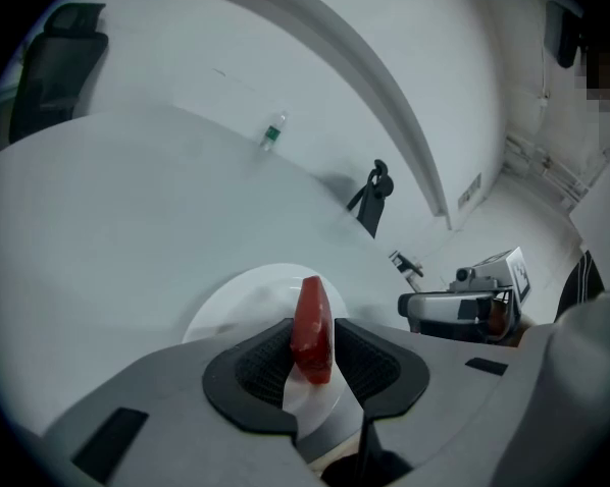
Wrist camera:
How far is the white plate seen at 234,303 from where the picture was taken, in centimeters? 10.8 centimeters.
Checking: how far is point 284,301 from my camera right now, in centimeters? 13.8 centimeters.
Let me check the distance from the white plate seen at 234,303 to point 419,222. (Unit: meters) 2.278 meters.
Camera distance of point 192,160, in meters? 0.231 meters.
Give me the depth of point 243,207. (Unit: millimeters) 222 millimeters.
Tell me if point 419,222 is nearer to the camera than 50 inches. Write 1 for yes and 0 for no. 0
